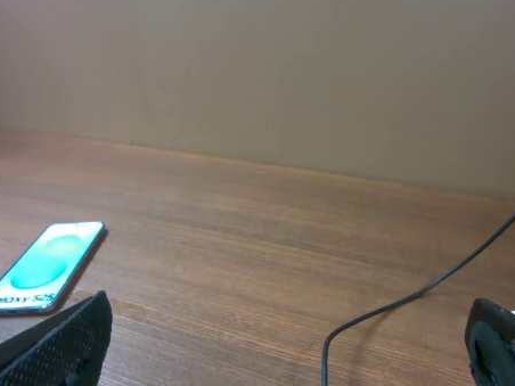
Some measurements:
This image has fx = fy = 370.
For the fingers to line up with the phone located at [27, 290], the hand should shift 25.2 cm to the left.
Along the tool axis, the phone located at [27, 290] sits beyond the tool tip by 20.1 cm.
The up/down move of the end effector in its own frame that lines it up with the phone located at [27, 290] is 17.1 cm down.
